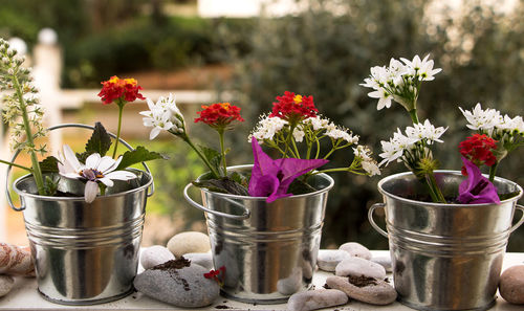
lens-to-smooth stone seen at (178, 286) distance ... 0.673 meters
depth at the galvanized metal bucket seen at (85, 238) ... 0.652 meters
estimated depth of the metal pail rim seen at (80, 198) ... 0.641 meters
range to the potted plant seen at (265, 193) ... 0.654 meters
est. distance the metal pail rim seen at (80, 198) to the smooth stone seen at (178, 286) ... 0.098 meters
